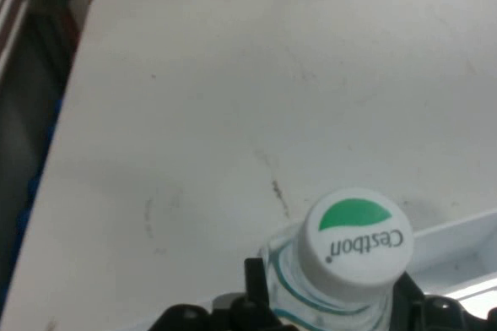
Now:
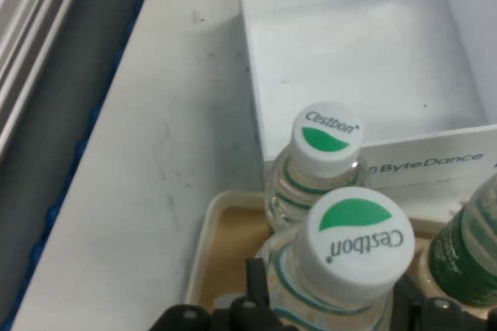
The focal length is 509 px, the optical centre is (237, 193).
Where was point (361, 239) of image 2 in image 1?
moved
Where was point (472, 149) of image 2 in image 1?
out of view
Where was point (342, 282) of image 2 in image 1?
moved
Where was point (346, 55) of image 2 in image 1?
out of view
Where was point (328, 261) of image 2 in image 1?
moved
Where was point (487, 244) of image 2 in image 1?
out of view
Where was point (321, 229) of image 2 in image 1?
moved
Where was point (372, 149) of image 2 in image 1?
out of view
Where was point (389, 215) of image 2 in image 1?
moved
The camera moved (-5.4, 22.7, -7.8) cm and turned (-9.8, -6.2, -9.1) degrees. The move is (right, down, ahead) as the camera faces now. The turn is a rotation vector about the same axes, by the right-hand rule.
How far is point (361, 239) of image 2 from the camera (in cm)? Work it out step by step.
Match in image 1: it moved, so can't triangulate
Estimated depth ≈ 14.1 cm
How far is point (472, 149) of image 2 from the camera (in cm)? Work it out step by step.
Match in image 1: out of view, so can't triangulate
Estimated depth ≈ 36.9 cm
